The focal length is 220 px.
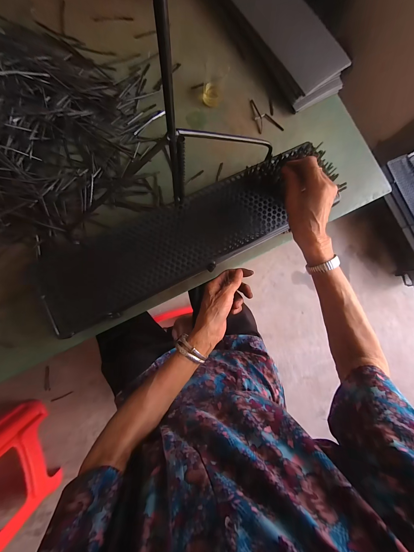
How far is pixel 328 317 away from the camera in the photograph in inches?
14.96

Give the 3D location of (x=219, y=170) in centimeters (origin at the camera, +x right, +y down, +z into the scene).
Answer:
(3.1, -25.7, 52.8)

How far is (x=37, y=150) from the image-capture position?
47.5 cm

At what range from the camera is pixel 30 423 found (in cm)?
89.9

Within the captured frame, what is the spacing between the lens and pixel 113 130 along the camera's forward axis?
0.506 meters

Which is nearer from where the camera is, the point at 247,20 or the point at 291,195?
the point at 291,195

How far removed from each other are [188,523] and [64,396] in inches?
43.36

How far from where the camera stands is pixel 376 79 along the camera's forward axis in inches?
44.14

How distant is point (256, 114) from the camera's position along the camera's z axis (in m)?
0.547

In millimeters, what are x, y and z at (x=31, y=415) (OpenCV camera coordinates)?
(-746, 590, 916)

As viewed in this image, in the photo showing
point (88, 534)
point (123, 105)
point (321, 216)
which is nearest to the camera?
point (88, 534)

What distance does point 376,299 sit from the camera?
4.094ft

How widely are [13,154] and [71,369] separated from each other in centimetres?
95.5

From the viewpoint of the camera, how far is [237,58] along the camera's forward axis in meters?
0.548

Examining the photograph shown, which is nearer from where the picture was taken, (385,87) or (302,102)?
(302,102)

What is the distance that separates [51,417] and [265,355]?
1049 millimetres

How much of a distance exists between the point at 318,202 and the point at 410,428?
0.927ft

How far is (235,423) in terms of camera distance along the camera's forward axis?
296 millimetres

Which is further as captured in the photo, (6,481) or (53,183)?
(6,481)

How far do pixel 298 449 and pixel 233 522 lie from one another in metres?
0.111

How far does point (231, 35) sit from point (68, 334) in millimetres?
801

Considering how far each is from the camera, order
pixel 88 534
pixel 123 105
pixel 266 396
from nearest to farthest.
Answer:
pixel 88 534, pixel 266 396, pixel 123 105

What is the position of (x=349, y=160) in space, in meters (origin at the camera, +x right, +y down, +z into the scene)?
(0.371, -0.301, 0.564)
